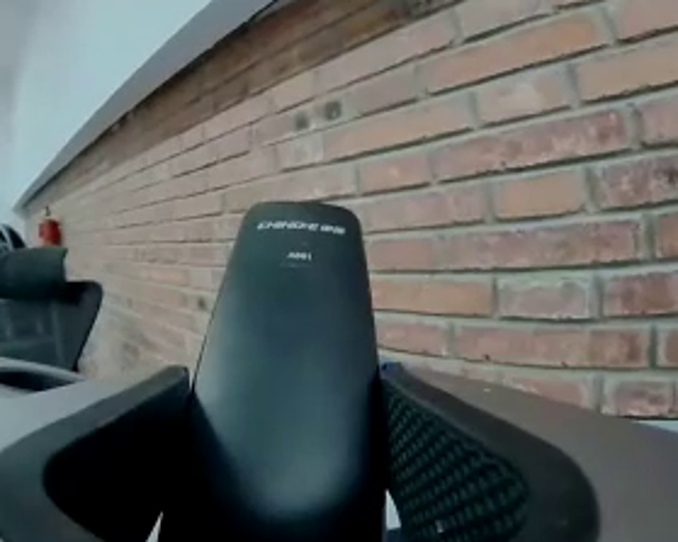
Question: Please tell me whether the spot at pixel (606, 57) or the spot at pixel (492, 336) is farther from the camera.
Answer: the spot at pixel (492, 336)

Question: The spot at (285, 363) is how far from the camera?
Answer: 10.2 cm

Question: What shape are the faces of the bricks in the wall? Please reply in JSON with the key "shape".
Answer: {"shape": "rectangle"}

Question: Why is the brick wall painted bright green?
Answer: The brick wall isn't green; its bricks are reddish-orange.

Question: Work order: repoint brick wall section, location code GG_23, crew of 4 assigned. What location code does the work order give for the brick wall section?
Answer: GG_23

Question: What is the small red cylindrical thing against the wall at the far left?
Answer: A fire extinguisher

